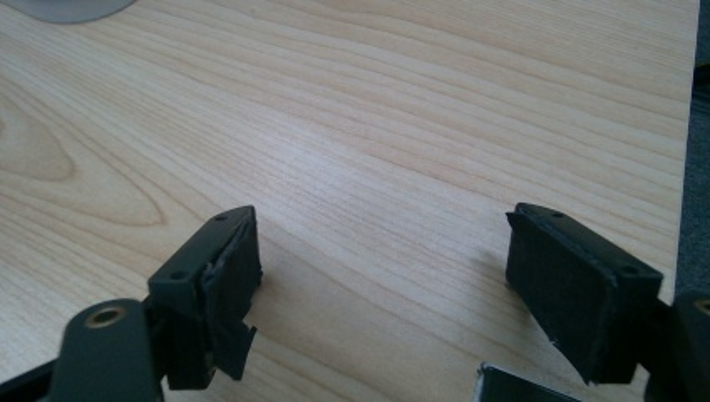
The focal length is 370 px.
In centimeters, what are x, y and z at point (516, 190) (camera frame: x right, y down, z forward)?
(5.4, -0.4, 12.1)

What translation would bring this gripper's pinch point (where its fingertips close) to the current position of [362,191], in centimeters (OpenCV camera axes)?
(-0.6, -1.0, 0.6)

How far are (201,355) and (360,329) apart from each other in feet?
0.154

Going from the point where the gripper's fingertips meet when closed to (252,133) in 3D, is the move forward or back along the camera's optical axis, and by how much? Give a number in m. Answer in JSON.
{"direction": "forward", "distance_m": 0.019}

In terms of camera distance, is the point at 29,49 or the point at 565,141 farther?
the point at 29,49

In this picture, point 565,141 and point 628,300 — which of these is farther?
point 565,141

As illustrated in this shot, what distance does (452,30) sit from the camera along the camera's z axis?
0.161 meters

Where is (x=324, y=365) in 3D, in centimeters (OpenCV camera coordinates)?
(-0.8, 4.4, 9.6)

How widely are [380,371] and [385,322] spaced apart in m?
0.012

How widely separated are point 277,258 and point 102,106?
0.094 m

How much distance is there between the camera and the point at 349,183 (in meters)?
0.120

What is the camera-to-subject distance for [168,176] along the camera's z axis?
4.78 inches

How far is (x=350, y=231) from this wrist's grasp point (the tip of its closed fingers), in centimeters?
1.0

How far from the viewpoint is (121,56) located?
0.501 feet

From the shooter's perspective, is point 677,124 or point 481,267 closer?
point 481,267

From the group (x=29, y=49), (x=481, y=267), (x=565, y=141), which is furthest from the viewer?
(x=29, y=49)

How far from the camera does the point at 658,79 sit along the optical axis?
14.6 cm

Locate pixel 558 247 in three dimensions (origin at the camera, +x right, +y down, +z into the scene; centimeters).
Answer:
(4.1, 0.9, 7.3)

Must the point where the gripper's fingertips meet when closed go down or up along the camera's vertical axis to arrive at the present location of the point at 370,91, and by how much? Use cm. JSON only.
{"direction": "up", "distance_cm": 4.9}

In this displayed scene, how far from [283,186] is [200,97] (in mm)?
55

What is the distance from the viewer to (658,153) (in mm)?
128

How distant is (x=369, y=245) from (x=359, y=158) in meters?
0.032

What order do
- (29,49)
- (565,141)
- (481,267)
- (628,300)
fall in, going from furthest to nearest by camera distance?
1. (29,49)
2. (565,141)
3. (481,267)
4. (628,300)

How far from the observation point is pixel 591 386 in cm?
7.9

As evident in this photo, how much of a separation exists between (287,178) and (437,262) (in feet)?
0.181

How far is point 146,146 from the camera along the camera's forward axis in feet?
0.417

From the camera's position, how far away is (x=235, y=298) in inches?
2.99
